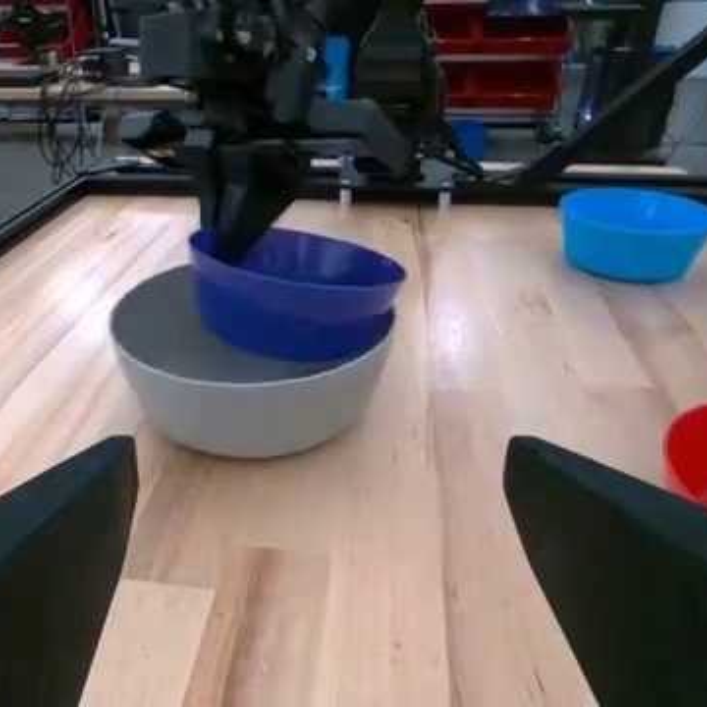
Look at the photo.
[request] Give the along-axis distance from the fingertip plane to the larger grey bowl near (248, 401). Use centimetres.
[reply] around 17.6 cm
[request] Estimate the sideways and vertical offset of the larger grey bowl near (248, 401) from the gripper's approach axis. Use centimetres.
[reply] 2.0 cm to the left, 6.5 cm down
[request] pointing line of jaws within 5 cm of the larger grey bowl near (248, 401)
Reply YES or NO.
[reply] NO
